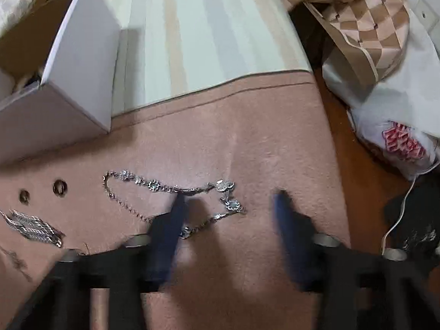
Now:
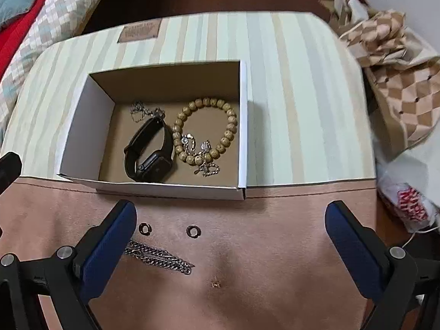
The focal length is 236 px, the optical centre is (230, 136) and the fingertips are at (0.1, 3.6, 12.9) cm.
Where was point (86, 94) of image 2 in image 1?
out of view
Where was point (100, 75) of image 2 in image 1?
out of view
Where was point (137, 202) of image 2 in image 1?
[19, 168]
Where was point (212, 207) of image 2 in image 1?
[82, 152]
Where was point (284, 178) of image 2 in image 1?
[159, 93]
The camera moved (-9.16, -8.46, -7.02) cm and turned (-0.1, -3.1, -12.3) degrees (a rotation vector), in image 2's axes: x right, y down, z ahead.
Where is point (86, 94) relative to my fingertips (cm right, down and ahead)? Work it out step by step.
Same point in image 1: out of view, so can't triangulate
Depth ≈ 22.5 cm
Right of the camera ≈ -16.0 cm
Down from the camera ≈ -4.7 cm
Offset = (right, down, depth) - fingertips = (-16.0, -4.7, 22.5) - (0.1, 3.6, 12.9) = (-16.1, -8.3, 9.6) cm
Between the fingers? no
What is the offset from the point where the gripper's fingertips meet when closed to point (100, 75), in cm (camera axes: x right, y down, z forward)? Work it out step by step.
Same point in image 1: out of view, so can't triangulate
Depth ≈ 23.1 cm
Right of the camera ≈ -14.7 cm
Down from the camera ≈ -6.9 cm
Offset = (right, down, depth) - fingertips = (-14.7, -6.9, 23.1) - (0.1, 3.6, 12.9) = (-14.8, -10.5, 10.2) cm
Between the fingers? no
